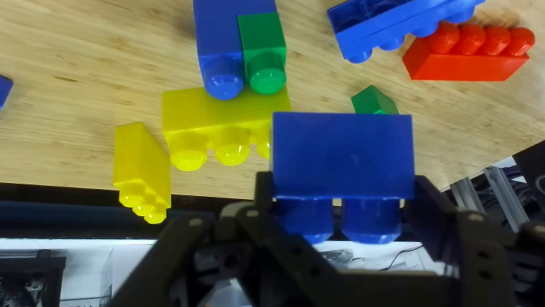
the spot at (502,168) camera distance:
91.3 cm
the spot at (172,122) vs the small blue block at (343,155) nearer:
the small blue block at (343,155)
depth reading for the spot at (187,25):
30.9 cm
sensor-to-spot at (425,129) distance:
54.9 cm
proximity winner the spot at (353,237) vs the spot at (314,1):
the spot at (353,237)
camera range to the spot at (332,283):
8.1 cm
